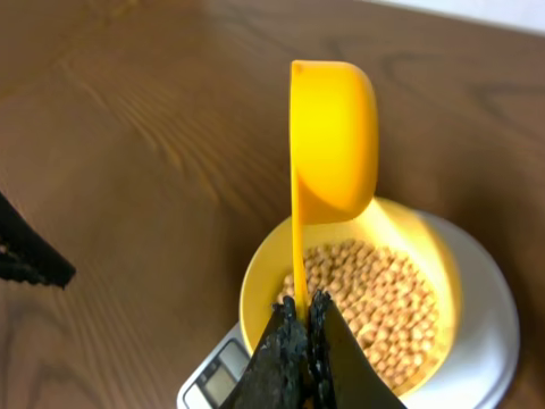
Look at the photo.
What's the left-right and up-down distance between where the gripper is pointing and the bright yellow scoop?
right by 0.5 inches / up by 1.7 inches
What's the left-right and up-down distance between where the gripper is pointing and the scale at pixel (x=469, y=384)?
right by 3.7 inches / down by 3.9 inches
Operator check: the small pale yellow bowl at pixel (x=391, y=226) left or right of TCP?
right
How much more forward travel do the fingers need to be level with the bright yellow scoop?
around 1.6 inches
What is the projected distance from the fingertips to the small pale yellow bowl along the approach direction?
around 5.0 inches
Is the gripper going to be short of the scale at pixel (x=469, y=384) even after moving 4.9 inches in the direction it points? Answer yes or no.
no
